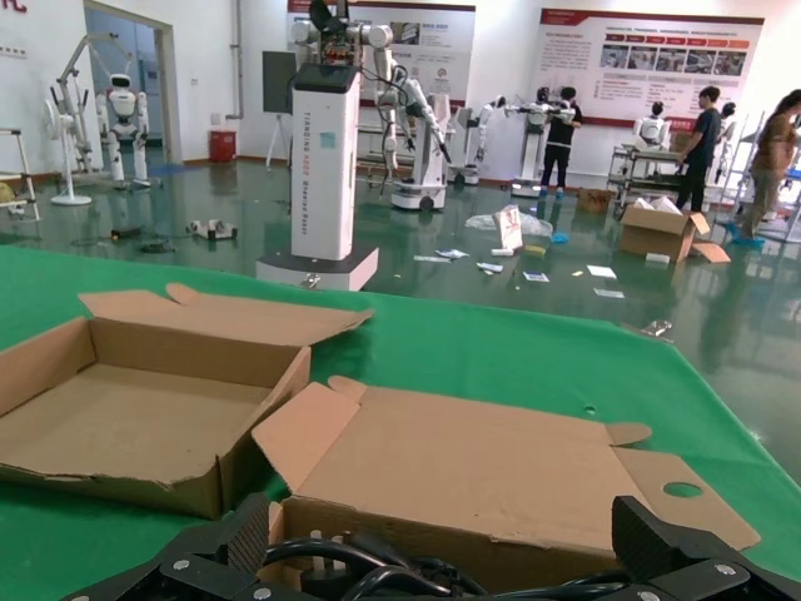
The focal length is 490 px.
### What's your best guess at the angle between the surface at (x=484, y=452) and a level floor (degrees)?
about 11°

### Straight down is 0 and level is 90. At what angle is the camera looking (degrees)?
about 70°

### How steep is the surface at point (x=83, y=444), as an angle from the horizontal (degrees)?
about 1°

